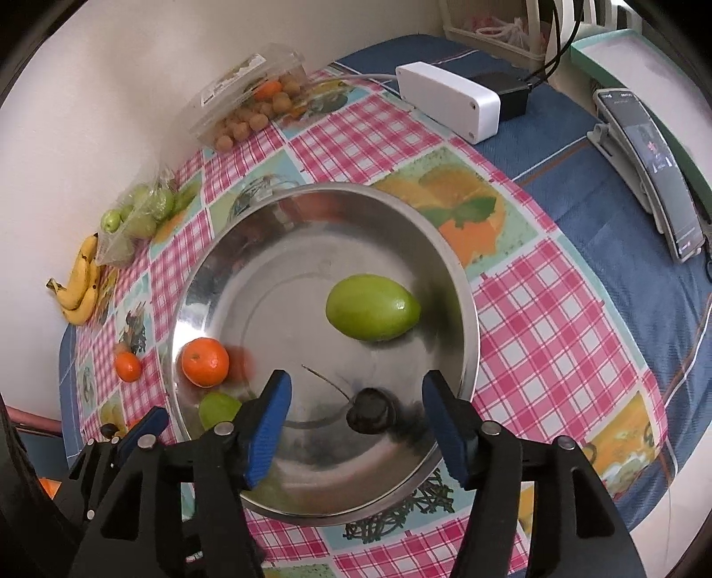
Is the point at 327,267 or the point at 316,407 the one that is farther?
the point at 327,267

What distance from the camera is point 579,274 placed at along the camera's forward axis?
13.8 cm

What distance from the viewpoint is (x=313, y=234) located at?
209mm

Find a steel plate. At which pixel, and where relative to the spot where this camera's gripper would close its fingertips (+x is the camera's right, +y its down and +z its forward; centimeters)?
(249,249), offset (-9.1, -8.5, 9.0)

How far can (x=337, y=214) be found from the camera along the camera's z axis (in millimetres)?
194

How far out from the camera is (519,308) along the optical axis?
0.148 m

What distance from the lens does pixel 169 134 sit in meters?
0.318

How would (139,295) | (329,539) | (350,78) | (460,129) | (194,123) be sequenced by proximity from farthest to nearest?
(139,295), (350,78), (194,123), (460,129), (329,539)

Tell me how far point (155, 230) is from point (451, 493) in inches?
18.51

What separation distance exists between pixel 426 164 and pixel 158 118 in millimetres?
439

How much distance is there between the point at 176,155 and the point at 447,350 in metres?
0.513

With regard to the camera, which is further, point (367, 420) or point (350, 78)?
point (350, 78)

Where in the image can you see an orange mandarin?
[206, 361]

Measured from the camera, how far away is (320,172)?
0.775ft

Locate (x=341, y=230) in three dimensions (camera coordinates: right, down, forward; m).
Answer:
(-0.009, -0.056, 0.199)

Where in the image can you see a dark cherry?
(372, 416)

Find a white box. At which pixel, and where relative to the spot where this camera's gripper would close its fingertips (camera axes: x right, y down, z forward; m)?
[450,102], offset (0.082, -0.213, 0.049)

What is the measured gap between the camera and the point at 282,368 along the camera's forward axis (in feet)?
0.634

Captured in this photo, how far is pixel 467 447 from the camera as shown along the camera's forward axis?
0.065 metres

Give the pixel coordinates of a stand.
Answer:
(627, 167)

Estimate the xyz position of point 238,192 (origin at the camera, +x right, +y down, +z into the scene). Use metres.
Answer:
(-0.130, -0.127, 0.268)

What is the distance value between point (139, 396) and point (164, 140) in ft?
1.345
